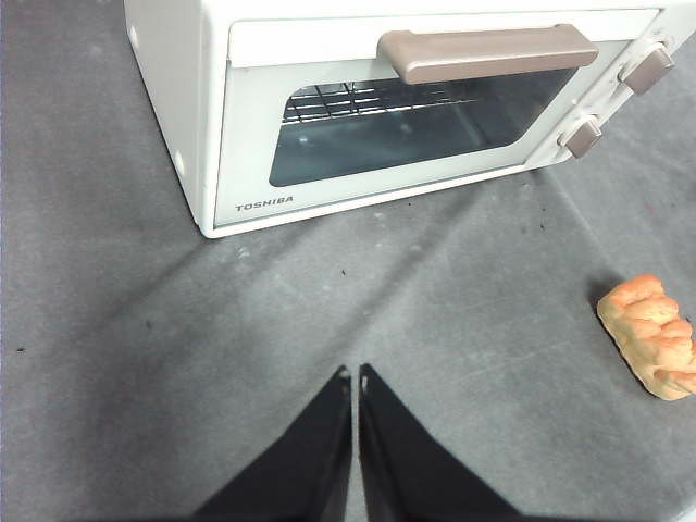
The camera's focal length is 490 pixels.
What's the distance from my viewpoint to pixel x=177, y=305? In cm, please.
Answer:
34.4 cm
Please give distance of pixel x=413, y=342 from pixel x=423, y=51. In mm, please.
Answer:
218 mm
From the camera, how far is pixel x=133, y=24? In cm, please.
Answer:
38.3 cm
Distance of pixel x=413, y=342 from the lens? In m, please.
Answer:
0.382 m
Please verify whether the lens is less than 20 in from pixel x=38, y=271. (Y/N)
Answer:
Y
